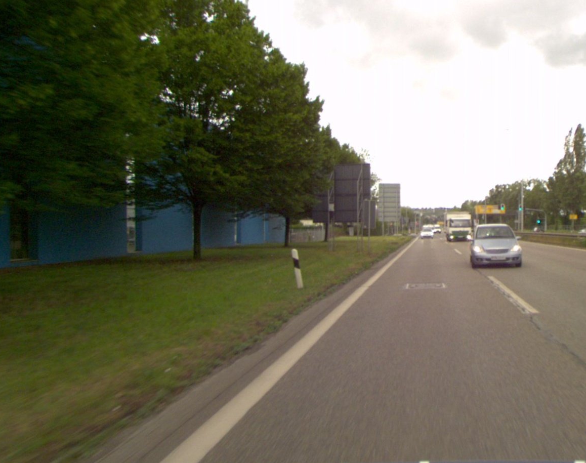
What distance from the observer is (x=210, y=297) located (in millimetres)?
11666

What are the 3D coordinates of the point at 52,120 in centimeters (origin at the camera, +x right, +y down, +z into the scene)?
(-345, -170, 845)

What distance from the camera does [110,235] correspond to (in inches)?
994

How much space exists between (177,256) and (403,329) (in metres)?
21.9

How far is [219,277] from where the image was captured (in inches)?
614

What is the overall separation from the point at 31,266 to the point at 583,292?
19.9 metres

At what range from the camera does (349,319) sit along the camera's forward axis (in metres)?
8.57

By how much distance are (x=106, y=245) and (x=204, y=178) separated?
920 centimetres

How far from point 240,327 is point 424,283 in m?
6.64

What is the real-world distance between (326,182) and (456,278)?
10.8 m

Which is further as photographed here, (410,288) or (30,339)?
(410,288)

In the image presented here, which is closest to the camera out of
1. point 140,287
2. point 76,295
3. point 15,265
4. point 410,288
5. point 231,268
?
point 410,288

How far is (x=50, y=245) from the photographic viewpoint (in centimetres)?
2194

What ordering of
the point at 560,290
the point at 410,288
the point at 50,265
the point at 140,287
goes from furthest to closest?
the point at 50,265 > the point at 140,287 > the point at 410,288 > the point at 560,290

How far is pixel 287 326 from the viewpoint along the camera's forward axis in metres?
8.25

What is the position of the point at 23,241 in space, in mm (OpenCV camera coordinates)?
(-11060, 417, 24451)

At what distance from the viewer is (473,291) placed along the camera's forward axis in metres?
10.4

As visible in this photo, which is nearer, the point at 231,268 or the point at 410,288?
the point at 410,288

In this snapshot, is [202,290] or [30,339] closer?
[30,339]

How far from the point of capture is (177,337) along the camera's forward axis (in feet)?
25.1

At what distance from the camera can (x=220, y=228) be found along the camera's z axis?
119ft

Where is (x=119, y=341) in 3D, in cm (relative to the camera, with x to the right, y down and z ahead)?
(-230, 157, 759)

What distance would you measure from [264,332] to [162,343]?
55.8 inches
